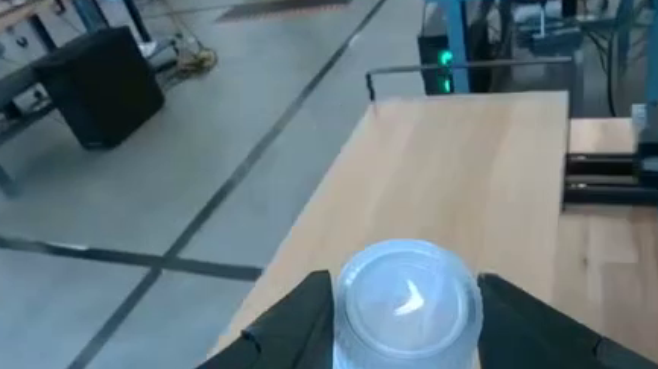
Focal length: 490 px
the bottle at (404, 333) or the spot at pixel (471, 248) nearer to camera The bottle at (404, 333).
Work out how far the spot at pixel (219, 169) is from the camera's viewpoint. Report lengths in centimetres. Approximately 265.1 cm.
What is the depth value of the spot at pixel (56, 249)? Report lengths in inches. Approximately 95.0 in.
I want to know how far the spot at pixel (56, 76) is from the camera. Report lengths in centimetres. Approximately 297.3 cm.
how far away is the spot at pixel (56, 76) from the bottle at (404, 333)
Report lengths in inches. Approximately 131.4 in.
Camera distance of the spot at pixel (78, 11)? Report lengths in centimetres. Approximately 367.8 cm.
